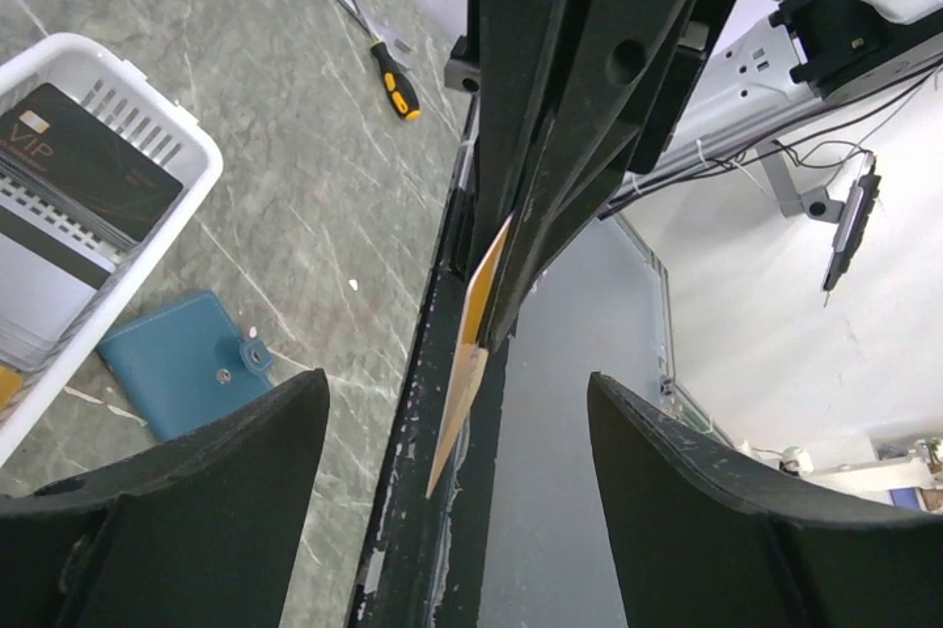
### By how much should the gripper move forward to bring its tips level with the white basket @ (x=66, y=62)?
22.3 cm.

### Estimate the left/right move needed to align the gripper with the white basket.
22.6 cm left.

